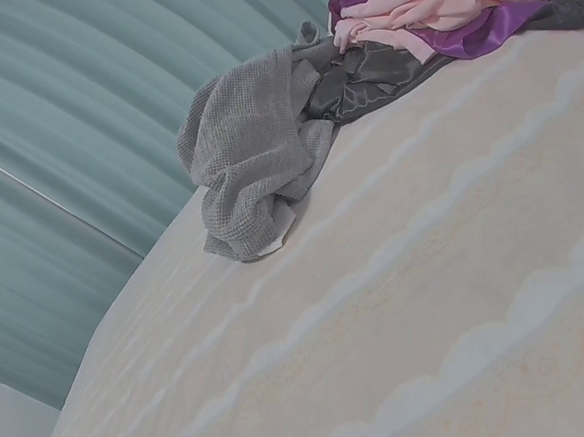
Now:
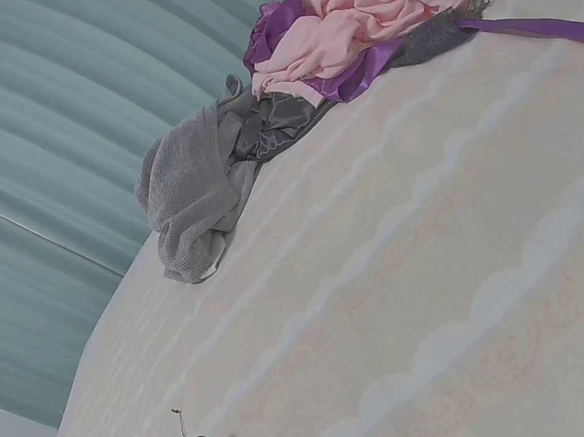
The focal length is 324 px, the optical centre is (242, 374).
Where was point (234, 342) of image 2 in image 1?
[336, 350]
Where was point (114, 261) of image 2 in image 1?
[135, 240]
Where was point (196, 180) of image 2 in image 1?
[262, 129]
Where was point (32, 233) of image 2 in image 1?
[52, 203]
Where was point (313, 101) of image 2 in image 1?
[420, 56]
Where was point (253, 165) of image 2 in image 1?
[331, 125]
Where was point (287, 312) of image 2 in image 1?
[455, 315]
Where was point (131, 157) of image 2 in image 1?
[164, 132]
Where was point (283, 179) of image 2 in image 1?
[387, 136]
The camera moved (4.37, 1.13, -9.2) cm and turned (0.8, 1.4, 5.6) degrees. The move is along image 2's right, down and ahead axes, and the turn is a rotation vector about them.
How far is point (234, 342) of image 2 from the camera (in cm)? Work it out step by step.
Match in image 1: (336, 350)
Lens distortion: small
Corrected for the turn = (336, 350) rotated by (-0.8, -1.4, -5.6) degrees = (325, 346)
Parallax in x = 325 − 234 = 91 px
Pixels from centre = 325 − 242 = 83 px
Depth = (focal length × move right − pixels from centre × move ahead) ÷ parallax = (324 × 4.37 − 83 × (-9.2)) ÷ 91 = (1415.88 − (-763.6)) ÷ 91 = 2179.48 ÷ 91 = 24.0 cm
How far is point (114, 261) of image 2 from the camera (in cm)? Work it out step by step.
Match in image 1: (135, 240)
Lens distortion: too large to triangulate
Depth by eye ≈ 158.4 cm
